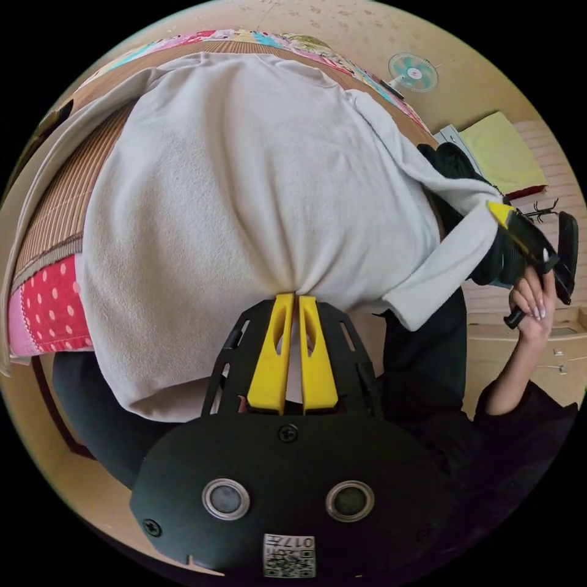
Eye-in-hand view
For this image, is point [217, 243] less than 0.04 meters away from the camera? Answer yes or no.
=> no
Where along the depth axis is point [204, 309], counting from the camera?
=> 104 millimeters
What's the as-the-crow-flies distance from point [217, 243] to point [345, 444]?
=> 117 millimeters
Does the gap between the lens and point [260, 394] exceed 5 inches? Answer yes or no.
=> no
